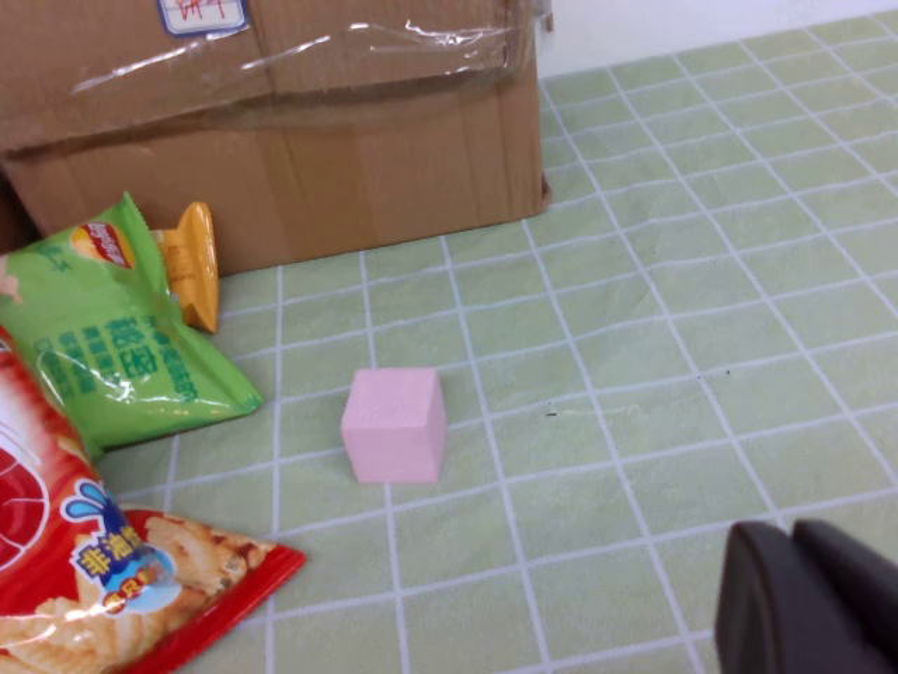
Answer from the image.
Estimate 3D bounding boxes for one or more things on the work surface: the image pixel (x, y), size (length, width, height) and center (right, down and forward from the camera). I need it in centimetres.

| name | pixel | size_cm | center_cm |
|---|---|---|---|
| pink cube | [393, 424] | [3.9, 3.5, 3.6] | [-2.2, 4.1, 37.0] |

